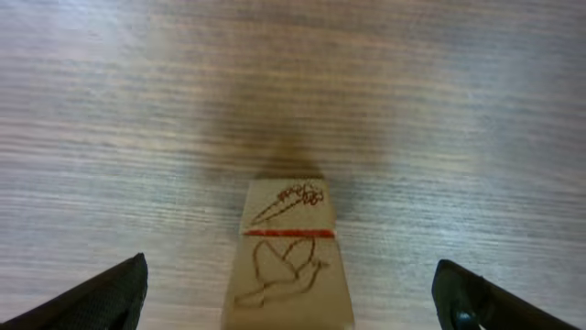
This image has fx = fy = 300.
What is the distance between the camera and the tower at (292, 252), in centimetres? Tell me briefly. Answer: The tower at (292, 252) lies at roughly 8.1 cm from the camera.
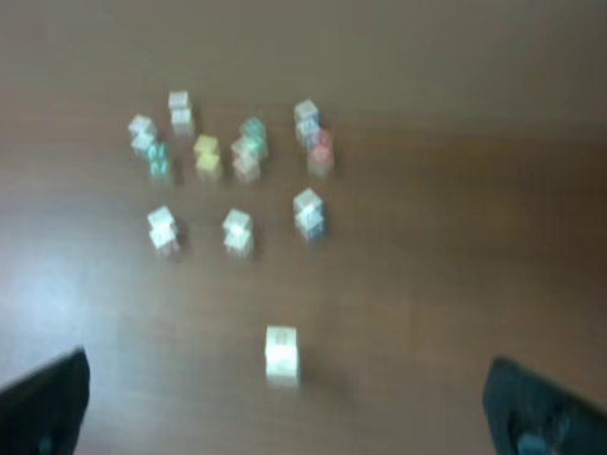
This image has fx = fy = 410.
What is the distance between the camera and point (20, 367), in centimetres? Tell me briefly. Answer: Point (20, 367) lies at roughly 50.1 cm from the camera.
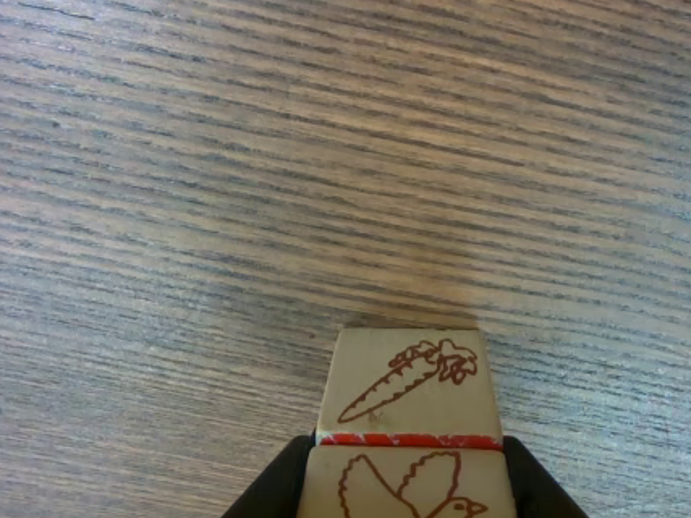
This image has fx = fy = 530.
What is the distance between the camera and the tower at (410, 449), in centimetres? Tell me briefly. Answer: The tower at (410, 449) lies at roughly 7.7 cm from the camera.
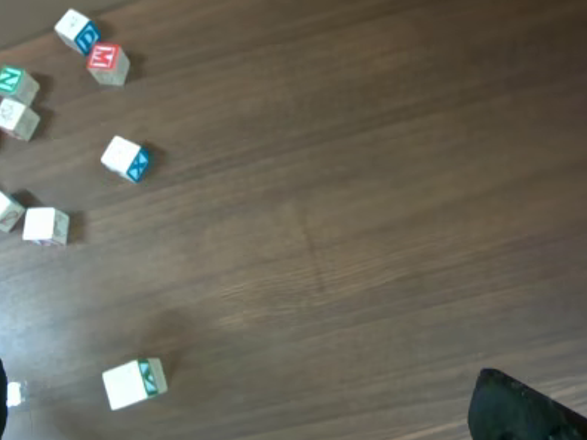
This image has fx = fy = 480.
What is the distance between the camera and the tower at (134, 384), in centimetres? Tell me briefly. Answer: The tower at (134, 384) lies at roughly 35.7 cm from the camera.
